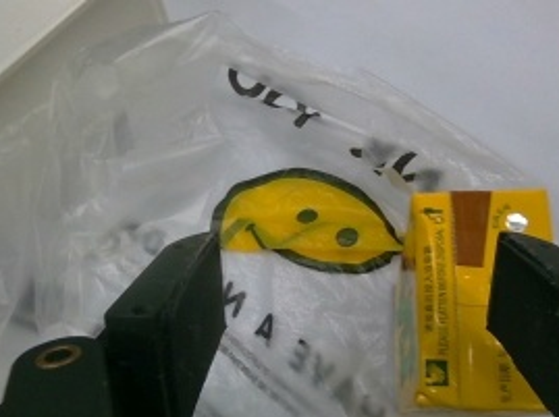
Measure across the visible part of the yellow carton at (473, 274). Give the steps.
Physical span ≈ 6.2 cm
Endpoints: (467, 408), (478, 191)
Apparent span = √((478 - 467)² + (408 - 191)²) = 217 px
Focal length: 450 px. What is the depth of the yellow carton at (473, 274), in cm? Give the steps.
Distance = focal length × physical span / apparent span = 450 × 6.2 / 217 = 12.9 cm
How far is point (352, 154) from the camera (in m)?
0.249
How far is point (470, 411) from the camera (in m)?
0.117
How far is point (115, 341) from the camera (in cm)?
6.8
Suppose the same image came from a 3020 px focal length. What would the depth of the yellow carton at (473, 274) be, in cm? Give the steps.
Distance = focal length × physical span / apparent span = 3020 × 6.2 / 217 = 86.3 cm
